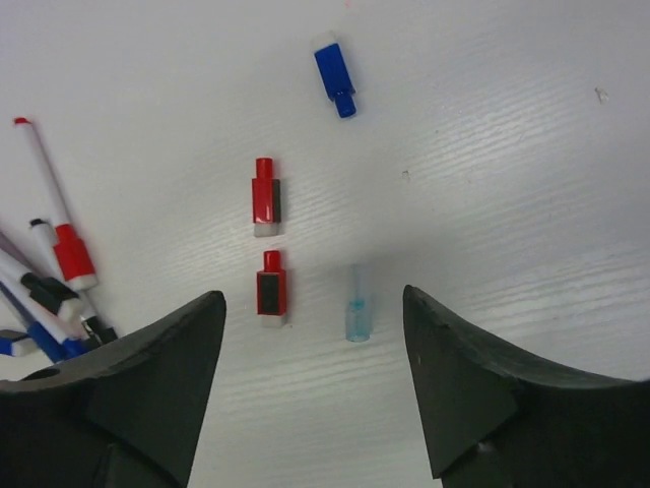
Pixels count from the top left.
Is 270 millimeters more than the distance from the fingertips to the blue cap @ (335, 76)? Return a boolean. true
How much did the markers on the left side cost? Can't tell from the photo
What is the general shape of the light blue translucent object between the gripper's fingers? A thin cylinder or tube
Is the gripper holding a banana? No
